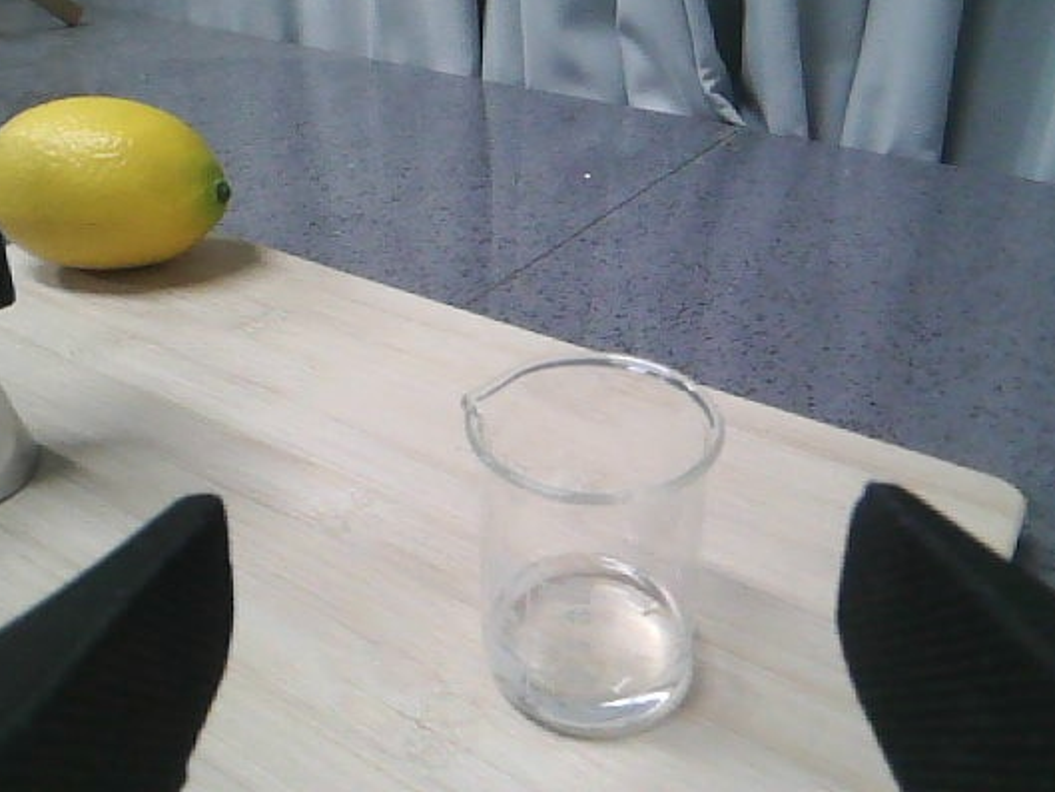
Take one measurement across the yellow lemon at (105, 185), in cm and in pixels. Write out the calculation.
Actual size ≈ 6.2 cm
Endpoints: (105, 96), (105, 270)
Size in the image = 270 - 96 = 174 px
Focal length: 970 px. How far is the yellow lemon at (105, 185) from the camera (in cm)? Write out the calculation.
Distance = focal length × actual size / size in the image = 970 × 6.2 / 174 = 34.6 cm
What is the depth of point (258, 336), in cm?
33.1
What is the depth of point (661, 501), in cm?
16.8
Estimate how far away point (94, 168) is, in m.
0.336
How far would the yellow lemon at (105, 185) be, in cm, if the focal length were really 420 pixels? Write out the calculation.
Distance = focal length × actual size / size in the image = 420 × 6.2 / 174 = 15.0 cm
